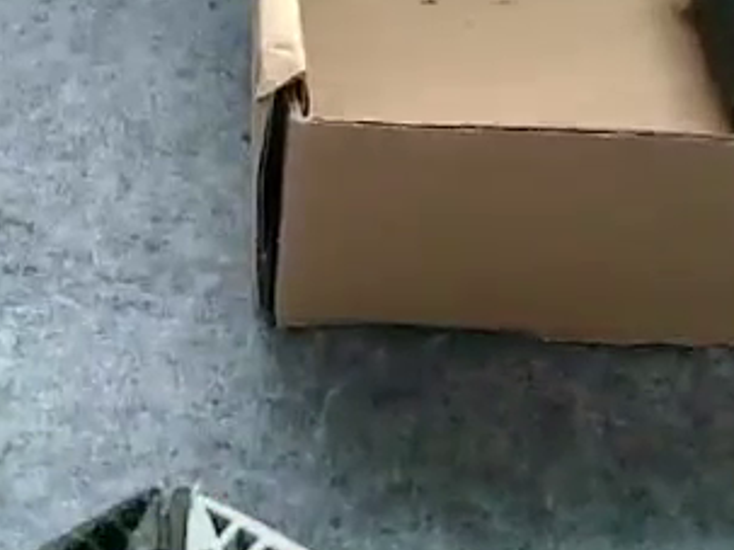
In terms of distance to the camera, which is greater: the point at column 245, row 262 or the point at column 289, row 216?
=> The point at column 245, row 262.
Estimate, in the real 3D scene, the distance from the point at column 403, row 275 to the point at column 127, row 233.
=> 0.050 metres.
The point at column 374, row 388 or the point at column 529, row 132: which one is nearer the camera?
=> The point at column 529, row 132.
